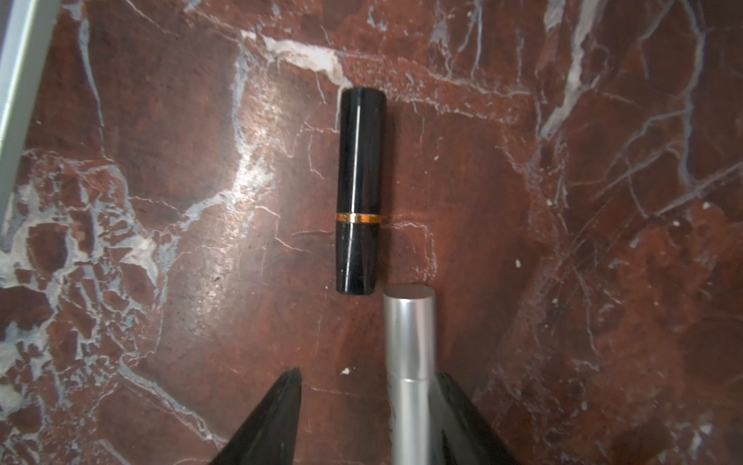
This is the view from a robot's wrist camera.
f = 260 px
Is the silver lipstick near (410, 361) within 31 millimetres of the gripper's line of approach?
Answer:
Yes
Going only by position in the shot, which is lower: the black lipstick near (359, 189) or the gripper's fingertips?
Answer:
The gripper's fingertips
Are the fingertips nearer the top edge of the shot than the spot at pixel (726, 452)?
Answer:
Yes
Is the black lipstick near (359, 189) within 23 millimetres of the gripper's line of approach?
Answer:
No
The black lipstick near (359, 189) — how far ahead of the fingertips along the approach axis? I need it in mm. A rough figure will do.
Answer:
40
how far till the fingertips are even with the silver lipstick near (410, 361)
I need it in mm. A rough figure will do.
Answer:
13
